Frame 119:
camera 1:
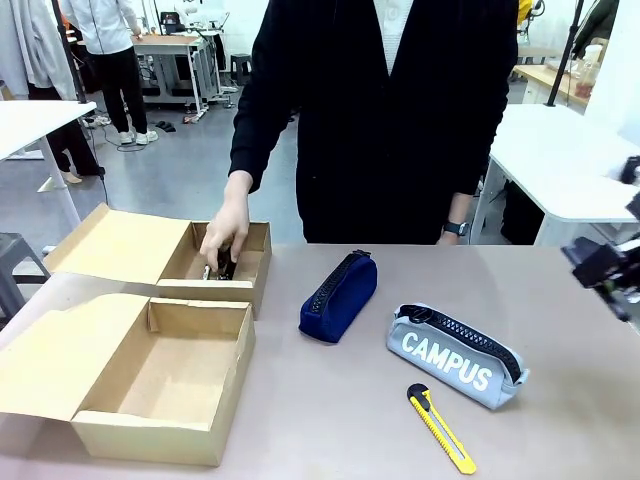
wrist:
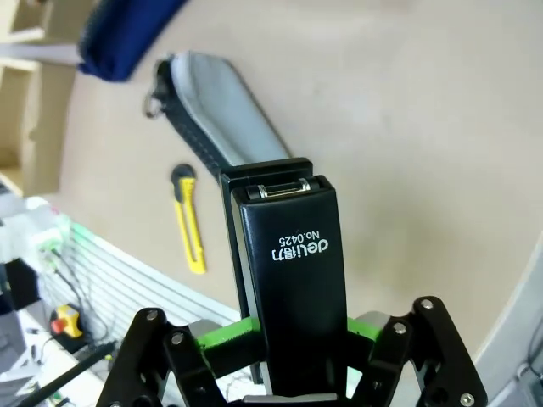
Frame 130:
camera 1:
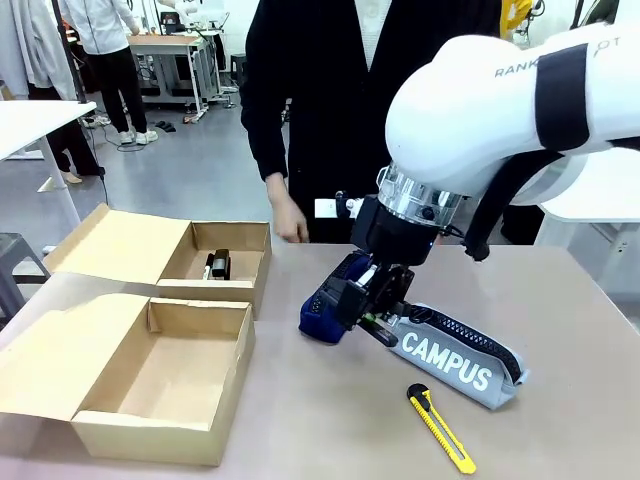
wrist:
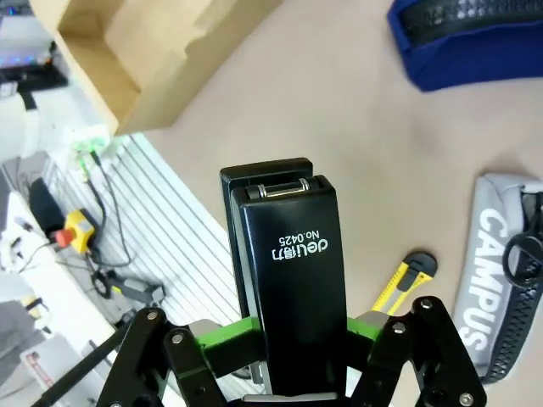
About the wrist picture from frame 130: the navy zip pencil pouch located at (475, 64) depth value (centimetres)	18.4
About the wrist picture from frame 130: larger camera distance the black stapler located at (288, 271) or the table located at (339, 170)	table
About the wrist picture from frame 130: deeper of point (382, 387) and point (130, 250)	point (130, 250)
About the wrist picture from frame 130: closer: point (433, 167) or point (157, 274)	point (433, 167)
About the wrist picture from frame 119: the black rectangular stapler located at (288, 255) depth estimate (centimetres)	10.8
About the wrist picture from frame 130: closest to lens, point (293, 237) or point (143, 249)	point (293, 237)
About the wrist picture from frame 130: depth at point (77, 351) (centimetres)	75.0
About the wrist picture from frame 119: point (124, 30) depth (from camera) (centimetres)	32.3
